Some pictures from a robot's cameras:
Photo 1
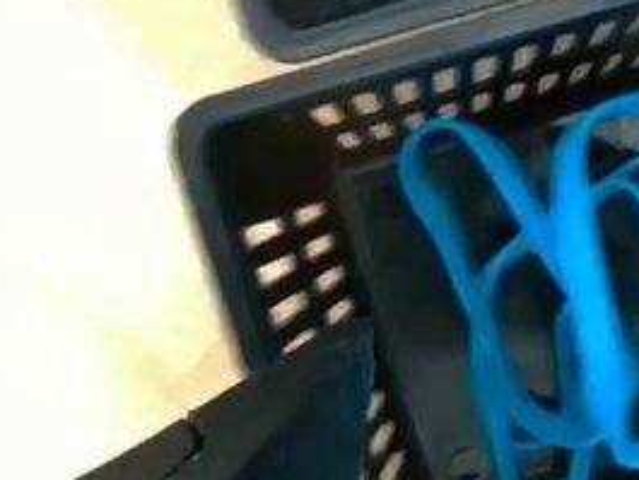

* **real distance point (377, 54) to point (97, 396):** 10.8 cm
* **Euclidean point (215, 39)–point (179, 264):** 4.9 cm
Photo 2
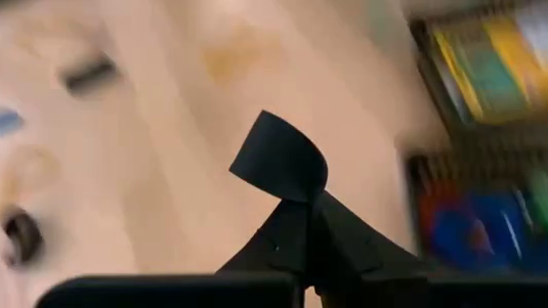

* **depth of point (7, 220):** 30.0 cm
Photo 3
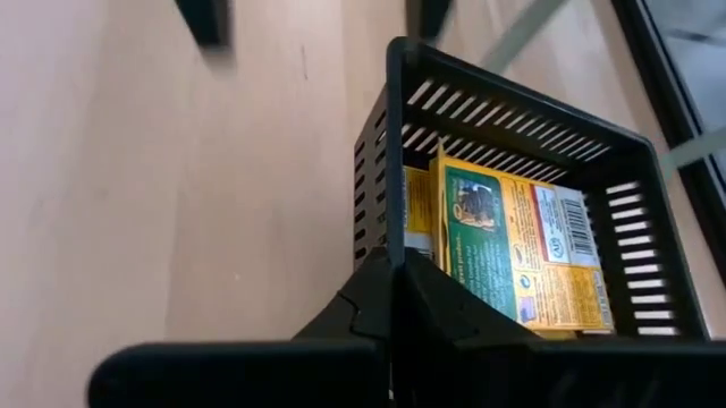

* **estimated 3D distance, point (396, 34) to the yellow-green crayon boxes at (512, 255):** 18.7 cm
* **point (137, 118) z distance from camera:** 19.6 cm
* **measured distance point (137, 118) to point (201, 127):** 3.2 cm
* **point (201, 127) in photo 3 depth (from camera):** 20.5 cm
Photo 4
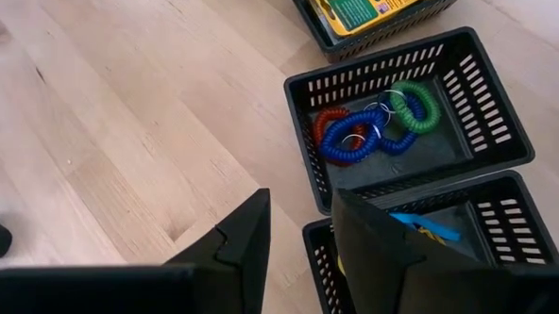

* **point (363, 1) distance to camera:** 28.8 cm
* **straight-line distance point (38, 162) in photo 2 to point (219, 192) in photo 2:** 20.5 cm
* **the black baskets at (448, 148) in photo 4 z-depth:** 27.2 cm
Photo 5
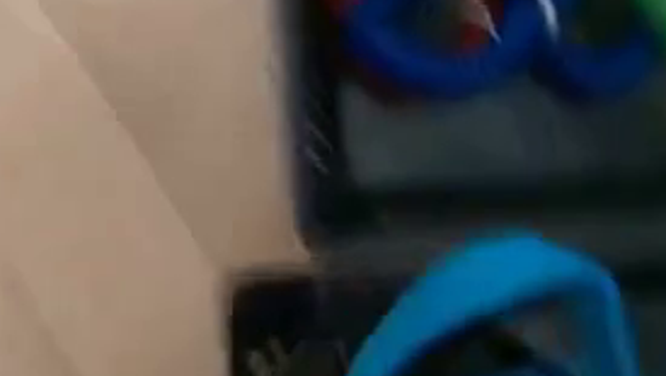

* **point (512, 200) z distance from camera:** 19.5 cm
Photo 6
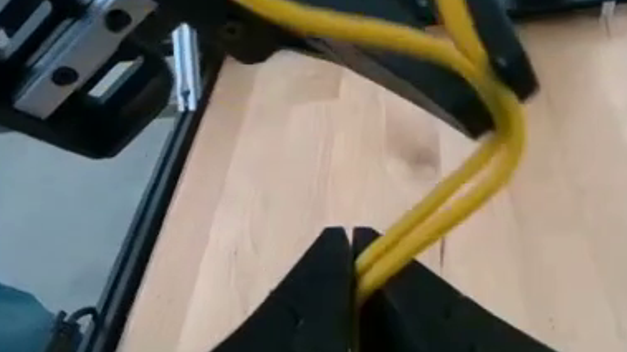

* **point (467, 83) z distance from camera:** 7.0 cm
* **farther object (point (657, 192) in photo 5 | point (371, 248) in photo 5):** point (657, 192) in photo 5
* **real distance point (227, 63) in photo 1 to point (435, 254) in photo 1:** 6.1 cm
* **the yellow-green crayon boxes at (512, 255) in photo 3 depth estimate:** 16.4 cm
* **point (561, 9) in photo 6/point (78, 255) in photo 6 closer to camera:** point (561, 9) in photo 6
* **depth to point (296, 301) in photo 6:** 7.3 cm
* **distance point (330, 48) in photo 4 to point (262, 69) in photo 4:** 8.5 cm
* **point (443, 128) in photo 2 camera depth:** 27.4 cm
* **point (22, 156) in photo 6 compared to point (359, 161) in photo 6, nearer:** point (359, 161) in photo 6
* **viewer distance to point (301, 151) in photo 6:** 48.8 cm
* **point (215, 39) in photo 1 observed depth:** 17.5 cm
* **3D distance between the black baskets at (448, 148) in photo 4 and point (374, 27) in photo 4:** 12.4 cm
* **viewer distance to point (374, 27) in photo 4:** 26.2 cm
